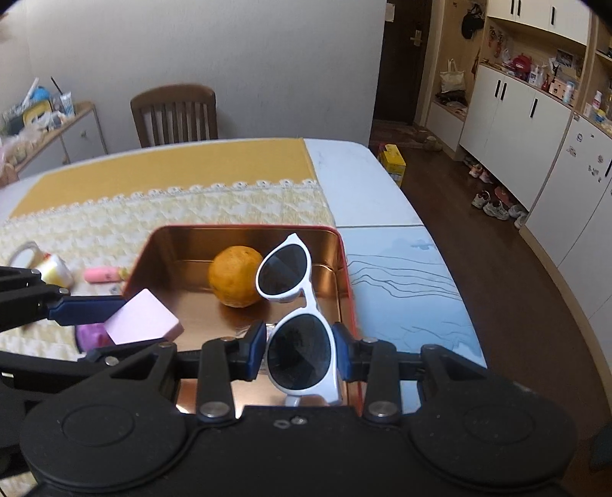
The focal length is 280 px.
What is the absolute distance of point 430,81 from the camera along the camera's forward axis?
7.344 feet

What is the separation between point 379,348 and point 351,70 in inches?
49.33

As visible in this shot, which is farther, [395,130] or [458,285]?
[395,130]

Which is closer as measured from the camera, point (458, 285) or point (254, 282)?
point (254, 282)

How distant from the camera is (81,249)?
316mm

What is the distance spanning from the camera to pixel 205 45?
33.26 inches

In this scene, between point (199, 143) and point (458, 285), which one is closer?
point (199, 143)

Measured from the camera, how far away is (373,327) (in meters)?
0.263

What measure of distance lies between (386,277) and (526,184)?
1.888 meters

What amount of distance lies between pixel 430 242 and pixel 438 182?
6.176 feet

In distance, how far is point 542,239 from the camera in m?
1.332

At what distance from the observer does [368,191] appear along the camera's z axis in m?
0.420

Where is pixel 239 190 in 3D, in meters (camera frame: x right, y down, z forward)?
(-0.090, -0.103, 0.404)

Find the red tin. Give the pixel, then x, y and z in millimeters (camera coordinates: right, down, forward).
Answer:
(328, 288), at (28, 28, 281)

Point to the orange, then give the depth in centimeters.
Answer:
(236, 276), 22.6 centimeters

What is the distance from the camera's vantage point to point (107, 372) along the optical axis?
0.060m

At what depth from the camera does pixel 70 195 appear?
41.1 centimetres

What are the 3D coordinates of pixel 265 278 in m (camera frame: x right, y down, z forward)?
(-0.021, 0.011, 0.174)

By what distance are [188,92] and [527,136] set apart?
1993 mm
